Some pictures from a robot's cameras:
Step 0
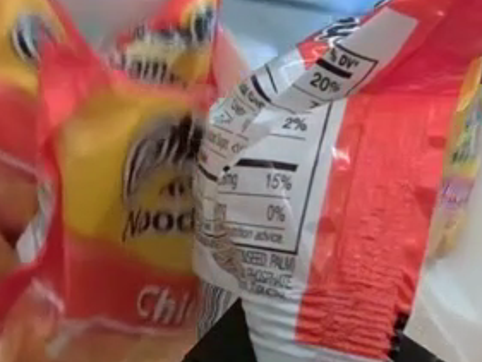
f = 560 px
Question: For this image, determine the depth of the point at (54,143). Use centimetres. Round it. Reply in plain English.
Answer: 13 cm or so.

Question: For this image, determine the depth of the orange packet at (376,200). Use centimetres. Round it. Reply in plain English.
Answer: It's 7 cm away.

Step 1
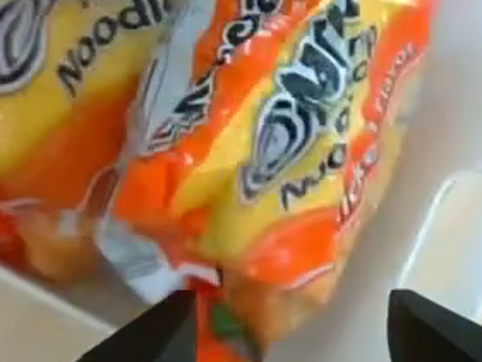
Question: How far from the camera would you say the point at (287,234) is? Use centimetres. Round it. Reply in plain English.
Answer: I'd estimate 12 cm.

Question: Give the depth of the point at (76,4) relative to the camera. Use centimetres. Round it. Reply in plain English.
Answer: Maybe 11 cm.

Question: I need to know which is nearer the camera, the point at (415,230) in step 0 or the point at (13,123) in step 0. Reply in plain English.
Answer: The point at (415,230) in step 0 is in front.

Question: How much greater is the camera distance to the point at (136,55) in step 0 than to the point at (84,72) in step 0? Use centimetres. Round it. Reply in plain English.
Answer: 4 cm more distance.

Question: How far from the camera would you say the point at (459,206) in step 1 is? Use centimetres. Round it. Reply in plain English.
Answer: I'd estimate 26 cm.

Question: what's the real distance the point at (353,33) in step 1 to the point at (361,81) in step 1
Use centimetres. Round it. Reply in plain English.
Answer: My estimate is 1 cm.

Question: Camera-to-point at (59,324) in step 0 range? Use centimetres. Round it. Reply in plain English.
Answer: I'd say 13 cm.

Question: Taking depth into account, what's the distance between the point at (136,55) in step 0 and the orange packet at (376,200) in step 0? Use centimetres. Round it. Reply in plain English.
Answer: Somewhere around 12 cm.

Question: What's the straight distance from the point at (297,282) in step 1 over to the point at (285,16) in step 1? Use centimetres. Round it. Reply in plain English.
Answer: I get 6 cm.

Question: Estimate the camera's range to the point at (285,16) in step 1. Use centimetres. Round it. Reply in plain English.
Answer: Close to 12 cm.

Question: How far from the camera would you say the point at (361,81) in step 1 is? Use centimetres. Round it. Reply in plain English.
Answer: The depth is 13 cm.

